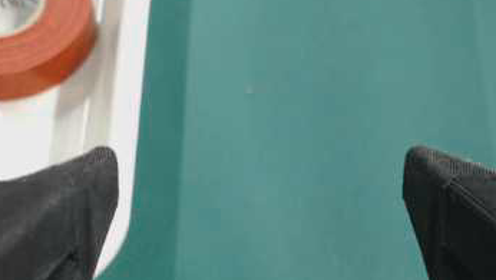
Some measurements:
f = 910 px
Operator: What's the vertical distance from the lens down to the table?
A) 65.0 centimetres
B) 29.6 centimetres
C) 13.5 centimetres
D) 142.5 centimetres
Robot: B) 29.6 centimetres
